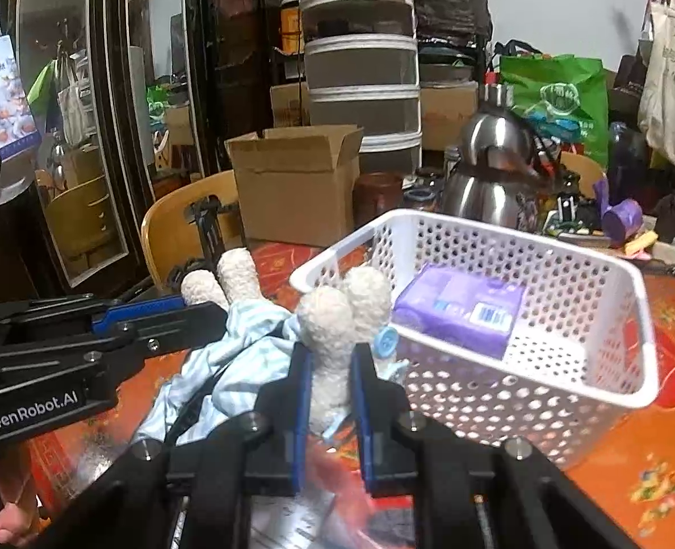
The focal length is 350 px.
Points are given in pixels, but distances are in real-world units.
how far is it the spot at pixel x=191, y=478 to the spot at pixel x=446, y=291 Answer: 12.0 inches
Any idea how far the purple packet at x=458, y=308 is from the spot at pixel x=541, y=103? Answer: 37.2 inches
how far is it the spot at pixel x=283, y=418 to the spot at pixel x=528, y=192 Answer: 19.6 inches
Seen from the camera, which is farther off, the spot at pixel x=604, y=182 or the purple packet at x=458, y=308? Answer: The spot at pixel x=604, y=182
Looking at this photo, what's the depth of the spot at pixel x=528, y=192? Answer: 17.7 inches
